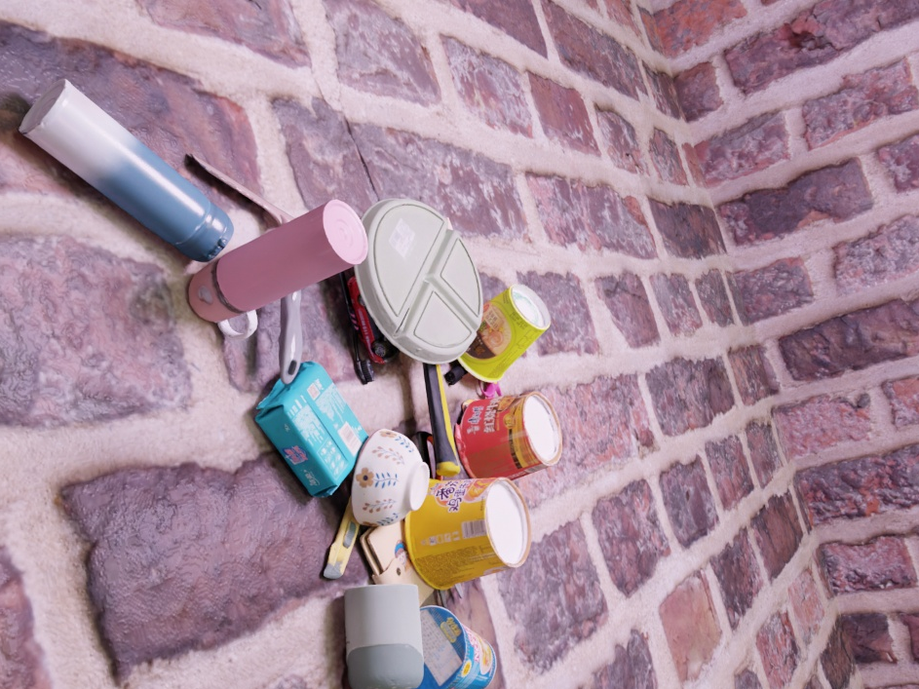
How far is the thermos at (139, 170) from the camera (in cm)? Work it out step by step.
Edge pixels: (36, 99), (228, 244)
Actual span parallel to the image plane ≈ 23.4 cm
Apparent span = √((228 - 36)² + (244 - 99)²) = 241 px
Focal length ≈ 890 px
Depth = focal length × actual span / apparent span = 890 × 23.4 / 241 = 86.4 cm
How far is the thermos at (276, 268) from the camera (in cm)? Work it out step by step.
Edge pixels: (190, 306), (362, 223)
Actual span parallel to the image plane ≈ 19.1 cm
Apparent span = √((362 - 190)² + (306 - 223)²) = 191 px
Depth = focal length × actual span / apparent span = 890 × 19.1 / 191 = 89.0 cm
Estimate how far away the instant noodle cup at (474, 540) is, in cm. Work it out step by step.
Edge pixels: (403, 533), (530, 533)
Actual span parallel to the image plane ≈ 15.6 cm
Apparent span = 530 - 403 = 127 px
Depth = focal length × actual span / apparent span = 890 × 15.6 / 127 = 109.3 cm
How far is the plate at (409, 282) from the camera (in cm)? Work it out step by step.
Edge pixels: (420, 201), (420, 362)
Actual span parallel to the image plane ≈ 20.9 cm
Apparent span = 362 - 201 = 161 px
Depth = focal length × actual span / apparent span = 890 × 20.9 / 161 = 115.5 cm
